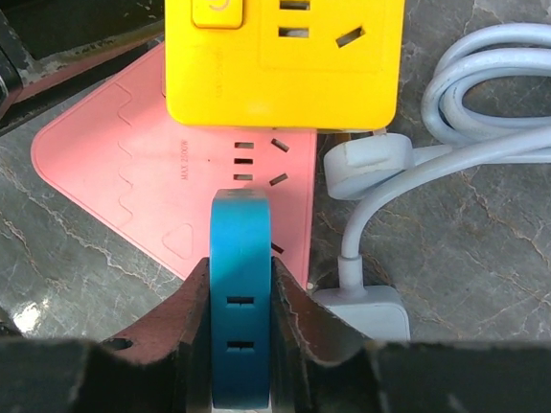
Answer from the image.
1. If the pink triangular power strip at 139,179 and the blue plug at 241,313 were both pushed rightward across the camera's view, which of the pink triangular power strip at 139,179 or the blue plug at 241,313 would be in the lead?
The blue plug
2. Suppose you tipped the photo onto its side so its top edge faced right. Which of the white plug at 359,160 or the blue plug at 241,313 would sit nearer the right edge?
The white plug
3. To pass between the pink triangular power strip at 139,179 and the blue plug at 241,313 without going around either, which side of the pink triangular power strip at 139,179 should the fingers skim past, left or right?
Right
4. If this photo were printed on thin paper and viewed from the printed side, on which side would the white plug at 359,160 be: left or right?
Right
